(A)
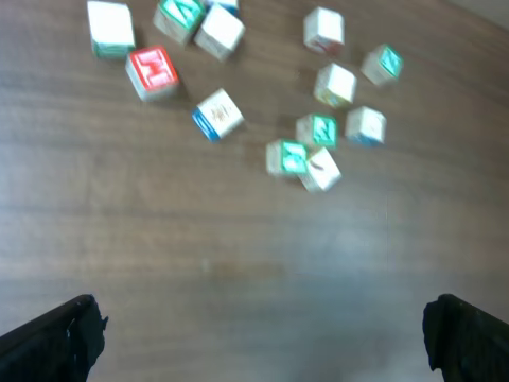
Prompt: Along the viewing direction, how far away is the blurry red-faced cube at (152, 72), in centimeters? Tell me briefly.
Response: Estimated at 28.4 cm.

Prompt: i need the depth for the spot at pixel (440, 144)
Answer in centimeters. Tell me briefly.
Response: It's roughly 45.3 cm from the lens.

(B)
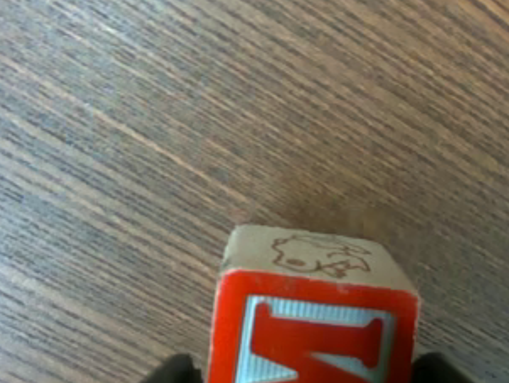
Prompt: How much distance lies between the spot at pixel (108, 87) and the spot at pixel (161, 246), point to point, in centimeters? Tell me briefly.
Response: Roughly 3.2 cm.

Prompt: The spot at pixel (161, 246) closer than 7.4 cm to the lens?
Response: No

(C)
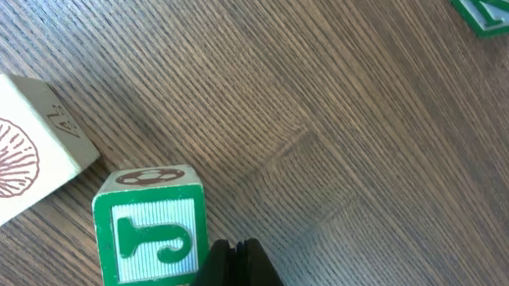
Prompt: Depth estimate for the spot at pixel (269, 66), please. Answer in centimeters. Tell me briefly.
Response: Estimated at 12.2 cm.

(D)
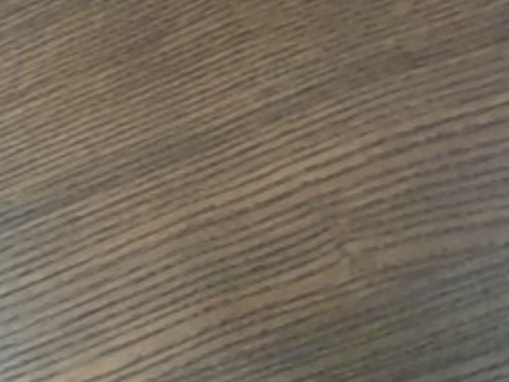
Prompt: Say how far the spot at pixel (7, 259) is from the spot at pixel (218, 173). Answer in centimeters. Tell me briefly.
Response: Just about 6.2 cm.

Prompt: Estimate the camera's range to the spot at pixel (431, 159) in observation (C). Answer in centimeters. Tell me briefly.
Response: Its depth is about 14.8 cm.

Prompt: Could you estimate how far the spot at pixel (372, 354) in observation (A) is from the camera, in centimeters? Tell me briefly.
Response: Its depth is about 39.5 cm.

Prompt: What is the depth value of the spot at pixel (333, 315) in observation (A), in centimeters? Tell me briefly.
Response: Depth: 37.6 cm.

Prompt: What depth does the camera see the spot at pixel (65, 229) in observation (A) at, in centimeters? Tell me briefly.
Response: The spot at pixel (65, 229) in observation (A) sits about 28.0 cm away.

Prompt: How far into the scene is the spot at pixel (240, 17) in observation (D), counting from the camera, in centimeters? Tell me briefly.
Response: That's 20.0 cm.

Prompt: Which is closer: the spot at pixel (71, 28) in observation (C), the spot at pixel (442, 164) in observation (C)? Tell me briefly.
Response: The closer one is the spot at pixel (71, 28) in observation (C).

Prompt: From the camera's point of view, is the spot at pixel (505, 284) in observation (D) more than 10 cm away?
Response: Yes

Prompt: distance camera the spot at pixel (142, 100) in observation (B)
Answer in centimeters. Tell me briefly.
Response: Its depth is about 10.8 cm.

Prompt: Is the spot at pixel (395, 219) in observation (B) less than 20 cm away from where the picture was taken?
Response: Yes

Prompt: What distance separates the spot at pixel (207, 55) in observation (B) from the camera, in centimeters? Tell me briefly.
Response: Around 10.6 cm.

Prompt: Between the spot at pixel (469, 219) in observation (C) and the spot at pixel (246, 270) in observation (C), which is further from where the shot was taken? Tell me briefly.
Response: The spot at pixel (469, 219) in observation (C), it's more distant.

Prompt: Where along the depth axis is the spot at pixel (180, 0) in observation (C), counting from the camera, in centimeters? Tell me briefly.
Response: Roughly 11.0 cm from the viewpoint.

